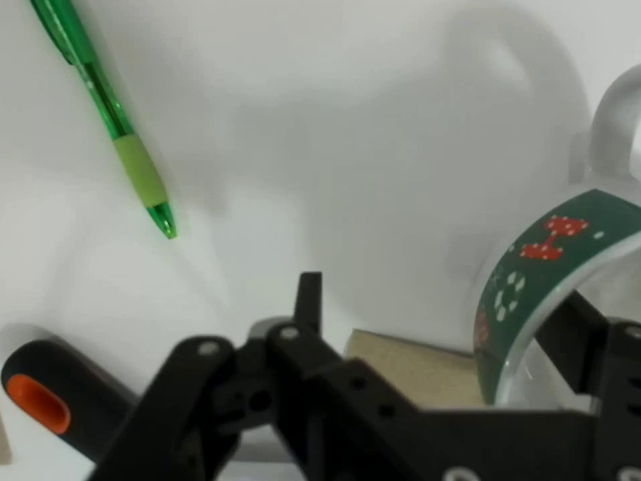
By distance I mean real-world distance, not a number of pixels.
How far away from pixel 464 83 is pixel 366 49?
0.131 feet

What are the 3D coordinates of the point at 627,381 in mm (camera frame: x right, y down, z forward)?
(60, 28, 93)

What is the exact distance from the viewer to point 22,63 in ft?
0.68

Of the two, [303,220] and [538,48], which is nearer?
[538,48]

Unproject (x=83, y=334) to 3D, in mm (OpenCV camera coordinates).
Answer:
(-118, 47, 248)

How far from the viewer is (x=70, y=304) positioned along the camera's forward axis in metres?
0.24

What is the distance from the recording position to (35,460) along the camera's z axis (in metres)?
0.28

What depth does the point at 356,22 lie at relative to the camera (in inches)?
7.31

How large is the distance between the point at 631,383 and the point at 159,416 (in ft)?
0.29

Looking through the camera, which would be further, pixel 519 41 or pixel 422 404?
pixel 422 404

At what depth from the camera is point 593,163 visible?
0.18 meters

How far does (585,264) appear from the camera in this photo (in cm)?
12.2

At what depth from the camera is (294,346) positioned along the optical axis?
0.12 metres

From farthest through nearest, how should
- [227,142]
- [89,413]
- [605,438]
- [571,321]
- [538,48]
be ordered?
[89,413] → [227,142] → [538,48] → [571,321] → [605,438]

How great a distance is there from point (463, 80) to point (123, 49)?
0.14 m

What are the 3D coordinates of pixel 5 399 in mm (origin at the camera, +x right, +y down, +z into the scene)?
(-170, 86, 270)

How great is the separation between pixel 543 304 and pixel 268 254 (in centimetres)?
12.6

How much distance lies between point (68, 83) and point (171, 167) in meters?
0.05

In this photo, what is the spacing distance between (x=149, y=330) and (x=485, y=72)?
0.625ft

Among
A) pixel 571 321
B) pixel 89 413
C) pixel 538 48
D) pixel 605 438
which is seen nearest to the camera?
pixel 605 438

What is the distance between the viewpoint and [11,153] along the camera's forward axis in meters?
0.22

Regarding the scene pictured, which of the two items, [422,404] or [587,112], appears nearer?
[587,112]

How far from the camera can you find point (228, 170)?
0.693ft
